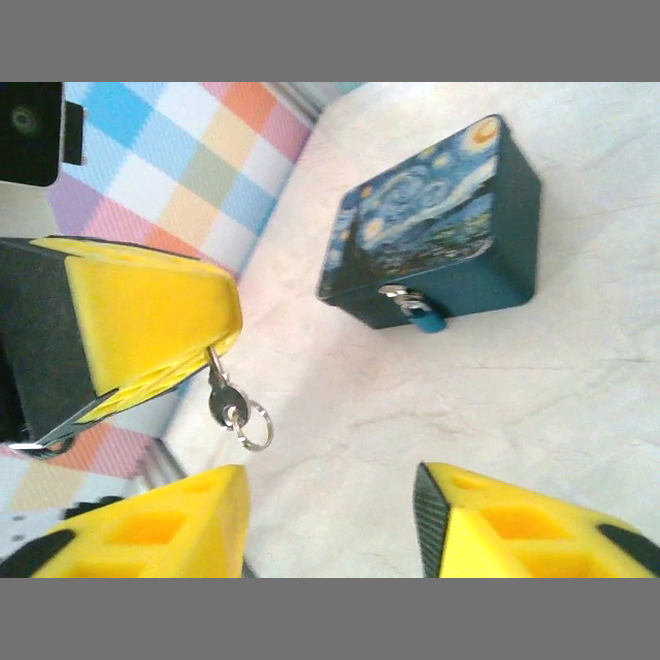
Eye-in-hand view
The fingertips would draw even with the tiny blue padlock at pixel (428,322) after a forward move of 24.5 cm.
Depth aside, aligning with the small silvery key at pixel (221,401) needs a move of 3.2 cm left and 0.3 cm up.
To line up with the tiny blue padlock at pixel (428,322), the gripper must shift right.
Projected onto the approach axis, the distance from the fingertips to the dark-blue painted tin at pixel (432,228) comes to 23.6 cm.
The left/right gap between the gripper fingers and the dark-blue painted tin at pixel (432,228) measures 7.7 cm right.
